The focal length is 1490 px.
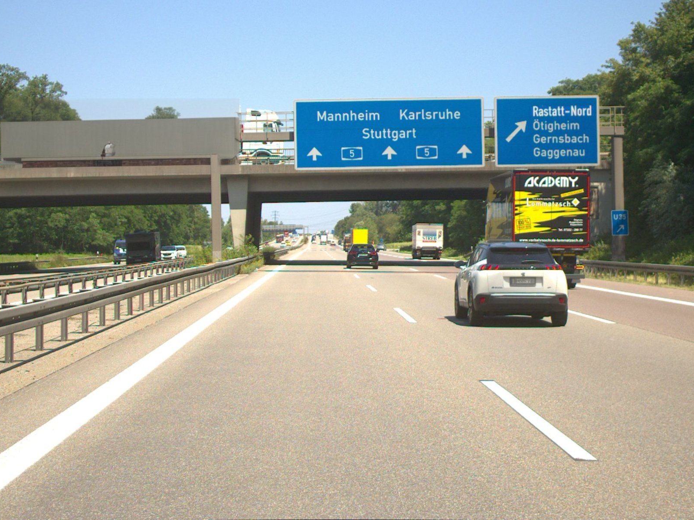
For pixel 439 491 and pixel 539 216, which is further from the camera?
pixel 539 216

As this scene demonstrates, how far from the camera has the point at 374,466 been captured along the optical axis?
1013 cm

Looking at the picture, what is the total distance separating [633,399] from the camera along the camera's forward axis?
47.2 ft

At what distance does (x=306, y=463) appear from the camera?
34.0ft

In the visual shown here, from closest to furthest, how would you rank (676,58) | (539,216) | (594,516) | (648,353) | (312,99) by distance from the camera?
(594,516) < (648,353) < (539,216) < (312,99) < (676,58)

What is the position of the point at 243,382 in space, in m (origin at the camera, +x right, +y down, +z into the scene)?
(-1.11, 1.31, 15.96)

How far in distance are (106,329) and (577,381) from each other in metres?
10.8

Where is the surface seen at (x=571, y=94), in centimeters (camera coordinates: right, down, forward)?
(1125, -827, 7464)

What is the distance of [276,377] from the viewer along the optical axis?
1651 centimetres

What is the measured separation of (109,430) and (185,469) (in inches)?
83.4

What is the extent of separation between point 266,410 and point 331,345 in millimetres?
8301

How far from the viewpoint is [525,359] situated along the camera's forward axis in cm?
1939

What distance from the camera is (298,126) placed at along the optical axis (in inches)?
2966

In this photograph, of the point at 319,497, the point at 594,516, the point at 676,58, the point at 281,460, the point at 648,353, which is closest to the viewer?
the point at 594,516

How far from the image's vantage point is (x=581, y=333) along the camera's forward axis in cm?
2500

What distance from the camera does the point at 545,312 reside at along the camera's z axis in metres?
25.2

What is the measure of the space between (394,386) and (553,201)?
33.2 m

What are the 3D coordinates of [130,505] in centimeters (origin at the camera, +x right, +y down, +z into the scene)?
(-123, 139, 847)

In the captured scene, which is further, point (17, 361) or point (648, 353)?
point (648, 353)

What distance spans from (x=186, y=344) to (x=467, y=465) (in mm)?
11587

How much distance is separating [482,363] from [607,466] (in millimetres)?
8643

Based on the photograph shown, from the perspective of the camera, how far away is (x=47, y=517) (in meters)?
8.13

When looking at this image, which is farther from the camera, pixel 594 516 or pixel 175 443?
pixel 175 443
